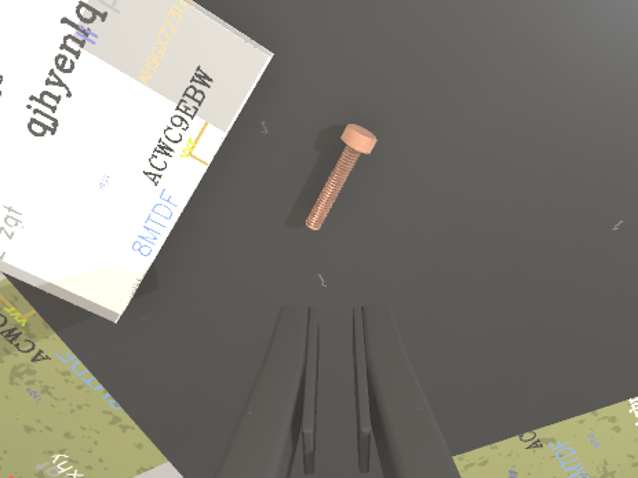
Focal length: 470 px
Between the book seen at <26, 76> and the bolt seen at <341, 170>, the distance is 102 mm.
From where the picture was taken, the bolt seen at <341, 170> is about 160 mm away.
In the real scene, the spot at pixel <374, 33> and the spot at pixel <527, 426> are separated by 196 mm, point to point.
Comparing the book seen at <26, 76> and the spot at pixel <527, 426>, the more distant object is the spot at pixel <527, 426>.
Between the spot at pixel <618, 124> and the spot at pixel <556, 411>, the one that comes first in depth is the spot at pixel <618, 124>.
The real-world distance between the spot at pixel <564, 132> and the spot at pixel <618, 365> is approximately 119 mm.
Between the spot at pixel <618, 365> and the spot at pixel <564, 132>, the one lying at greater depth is the spot at pixel <618, 365>.
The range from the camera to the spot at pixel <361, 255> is 186 mm.
